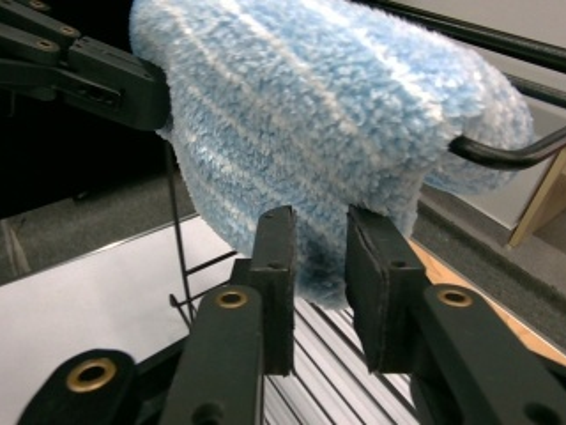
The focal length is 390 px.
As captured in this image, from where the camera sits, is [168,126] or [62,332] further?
[62,332]

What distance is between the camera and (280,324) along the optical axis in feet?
0.245

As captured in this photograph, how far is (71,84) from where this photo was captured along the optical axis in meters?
0.148

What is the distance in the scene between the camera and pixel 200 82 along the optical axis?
0.136 metres

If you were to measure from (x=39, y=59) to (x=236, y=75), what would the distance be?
2.92 inches

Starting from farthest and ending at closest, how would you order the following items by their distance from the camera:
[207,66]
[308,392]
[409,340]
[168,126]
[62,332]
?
[62,332], [308,392], [168,126], [207,66], [409,340]

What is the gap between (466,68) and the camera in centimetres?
8.2

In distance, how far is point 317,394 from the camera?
30.8cm

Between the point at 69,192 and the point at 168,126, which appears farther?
the point at 69,192

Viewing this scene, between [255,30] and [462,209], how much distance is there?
1.493m

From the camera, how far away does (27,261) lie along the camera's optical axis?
1.221 metres

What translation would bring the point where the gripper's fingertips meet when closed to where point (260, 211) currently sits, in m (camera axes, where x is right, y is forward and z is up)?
(-0.018, 0.021, 0.007)

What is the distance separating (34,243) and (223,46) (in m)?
1.412

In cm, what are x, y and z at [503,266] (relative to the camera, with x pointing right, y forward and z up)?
(74.0, 127.5, -18.1)

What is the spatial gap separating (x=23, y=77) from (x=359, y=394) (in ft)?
0.994

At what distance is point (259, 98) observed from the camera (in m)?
0.121

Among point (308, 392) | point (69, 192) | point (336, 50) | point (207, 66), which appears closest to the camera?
point (336, 50)

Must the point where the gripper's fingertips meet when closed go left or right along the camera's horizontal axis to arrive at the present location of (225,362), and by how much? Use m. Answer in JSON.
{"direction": "left", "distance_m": 0.018}

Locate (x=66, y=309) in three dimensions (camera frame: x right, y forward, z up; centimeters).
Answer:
(-20.2, 35.9, -9.0)

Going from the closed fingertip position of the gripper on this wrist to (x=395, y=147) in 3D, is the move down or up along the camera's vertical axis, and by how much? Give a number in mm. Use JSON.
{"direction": "up", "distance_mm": 20}

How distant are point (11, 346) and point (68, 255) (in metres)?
1.035

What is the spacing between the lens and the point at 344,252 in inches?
4.08

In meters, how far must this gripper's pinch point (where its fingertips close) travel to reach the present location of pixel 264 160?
0.030

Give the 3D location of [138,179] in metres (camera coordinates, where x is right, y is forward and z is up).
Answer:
(-0.591, 1.585, 0.135)

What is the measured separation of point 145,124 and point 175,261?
27.3 cm

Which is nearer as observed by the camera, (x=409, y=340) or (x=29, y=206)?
(x=409, y=340)

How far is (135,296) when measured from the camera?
37.5cm
